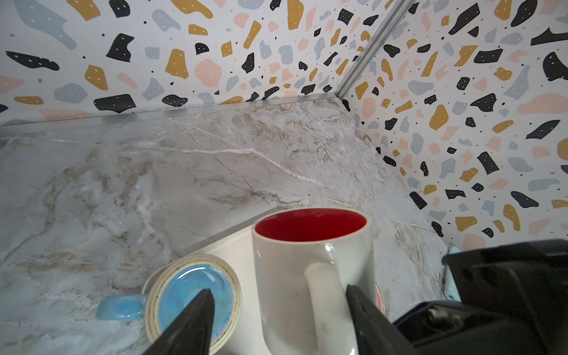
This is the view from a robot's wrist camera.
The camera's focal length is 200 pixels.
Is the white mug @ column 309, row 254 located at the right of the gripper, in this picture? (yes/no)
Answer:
Yes
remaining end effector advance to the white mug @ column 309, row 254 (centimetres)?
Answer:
1.5 centimetres
